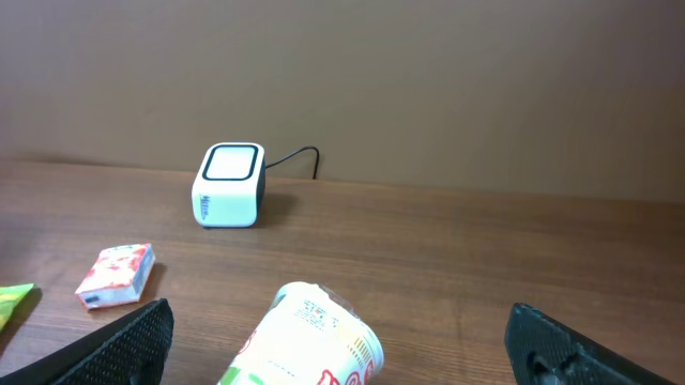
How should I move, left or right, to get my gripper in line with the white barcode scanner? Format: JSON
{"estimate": "left"}
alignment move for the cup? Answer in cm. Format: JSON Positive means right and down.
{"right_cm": -1.7, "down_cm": 10.7}
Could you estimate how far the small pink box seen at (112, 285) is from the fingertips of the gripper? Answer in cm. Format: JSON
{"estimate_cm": 33.9}
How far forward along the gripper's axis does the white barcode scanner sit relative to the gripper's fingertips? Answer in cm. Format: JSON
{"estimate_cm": 37.4}
